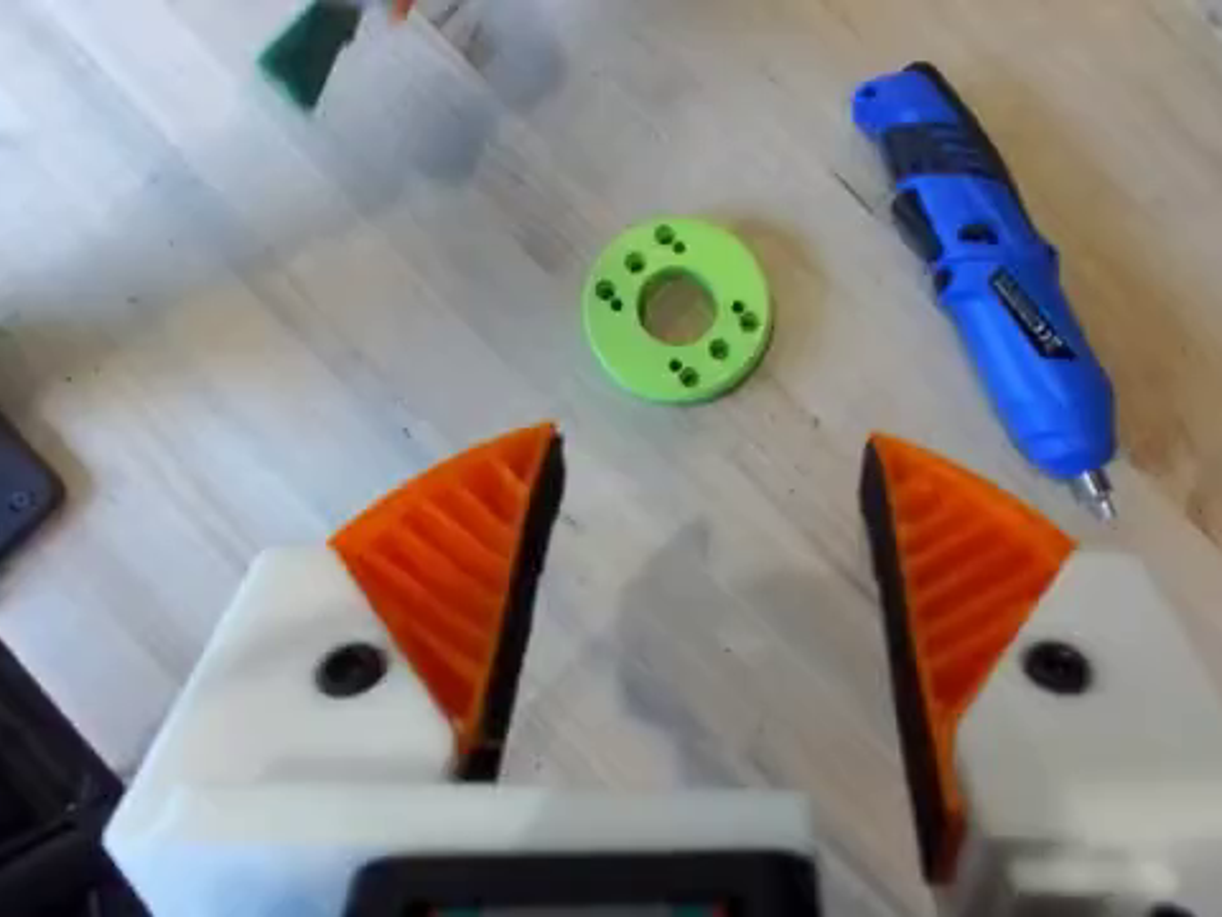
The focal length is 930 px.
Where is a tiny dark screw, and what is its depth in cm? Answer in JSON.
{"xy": [352, 666], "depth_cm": 14.3}
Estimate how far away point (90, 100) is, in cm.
47.6
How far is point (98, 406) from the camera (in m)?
0.461
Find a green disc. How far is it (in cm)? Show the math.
Position in the image: (675, 373)
Endpoints: (584, 309), (770, 309)
Apparent size = 770 - 584 = 186 px
True size ~ 8.7 cm
Depth = focal length * true size / apparent size = 930 * 8.7 / 186 = 43.5 cm
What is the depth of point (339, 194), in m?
0.467
